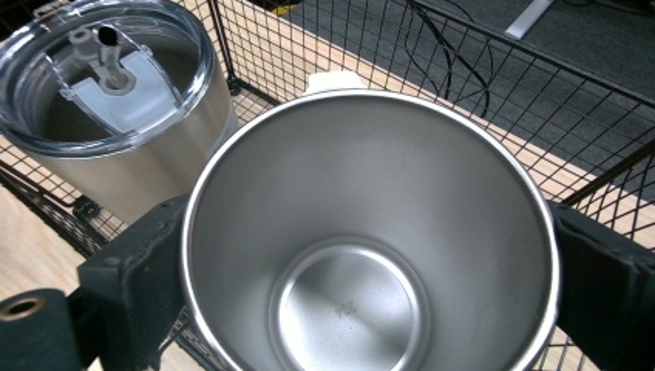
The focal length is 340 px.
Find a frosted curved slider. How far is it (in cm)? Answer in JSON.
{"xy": [130, 112], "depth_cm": 12.9}
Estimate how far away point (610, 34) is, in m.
1.48
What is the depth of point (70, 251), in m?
0.27
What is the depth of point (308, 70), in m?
0.39
